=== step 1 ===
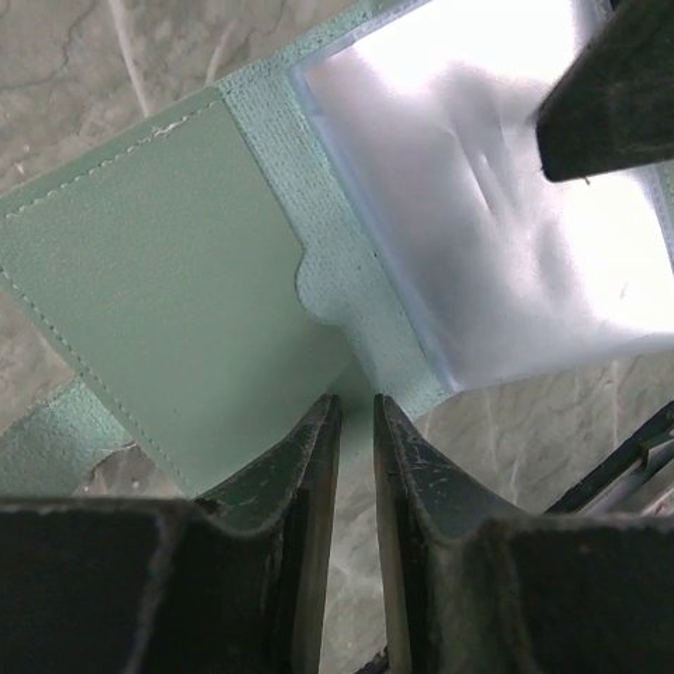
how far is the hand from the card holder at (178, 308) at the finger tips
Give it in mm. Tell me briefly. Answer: 55 mm in a straight line.
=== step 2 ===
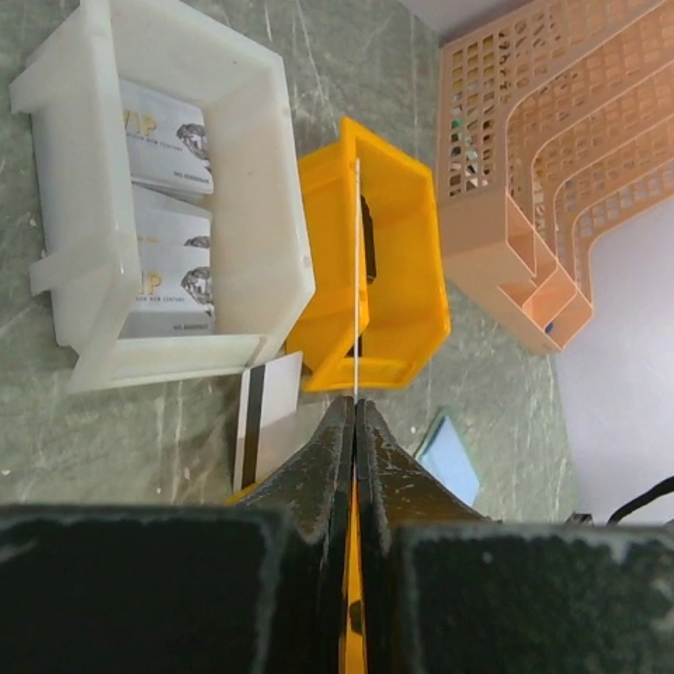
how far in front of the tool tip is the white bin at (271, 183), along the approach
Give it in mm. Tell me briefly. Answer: Looks like 189 mm.
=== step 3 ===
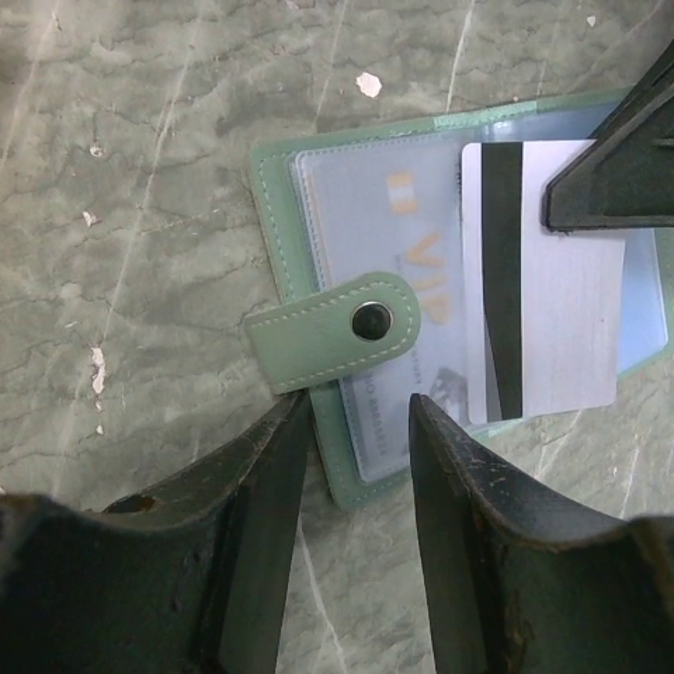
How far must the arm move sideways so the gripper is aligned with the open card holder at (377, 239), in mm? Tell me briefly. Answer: My estimate is 3 mm to the right.
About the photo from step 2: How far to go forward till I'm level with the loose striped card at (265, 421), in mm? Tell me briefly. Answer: 101 mm forward.
